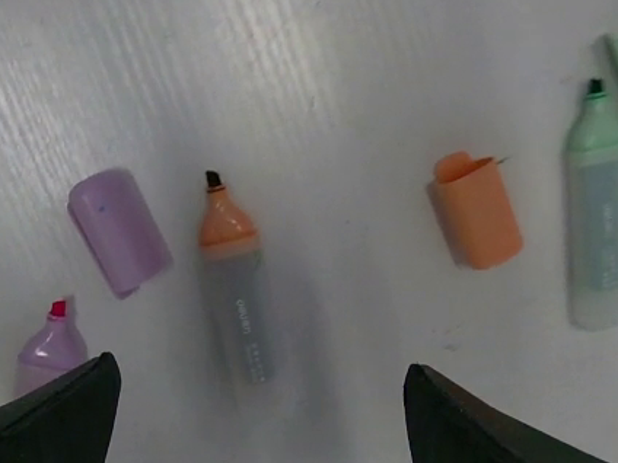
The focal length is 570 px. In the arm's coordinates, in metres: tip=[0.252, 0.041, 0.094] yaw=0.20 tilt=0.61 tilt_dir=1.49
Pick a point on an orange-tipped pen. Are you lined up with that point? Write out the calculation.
Orange-tipped pen: at (239, 318)
Going straight down, the gripper lands at: (232, 297)
Error right in the image: about 0.003 m
Error up in the image: about -0.009 m
Image right, in the arm's axes = (cos(yaw), sin(yaw)) = (cos(0.20), sin(0.20)) = (0.980, 0.199)
Image up, in the arm's axes = (-sin(yaw), cos(yaw)) = (-0.199, 0.980)
Move = error right * image right + error up * image up = 0.003 * (0.980, 0.199) + (-0.009) * (-0.199, 0.980) = (0.005, -0.008) m
Target = tip + move = (0.252, 0.041) + (0.005, -0.008) = (0.257, 0.033) m
Distance to move = sqrt(0.005^2 + (-0.008)^2) = 0.009 m
Lined up (within 0.02 m)? 0.009 < 0.02, so yes
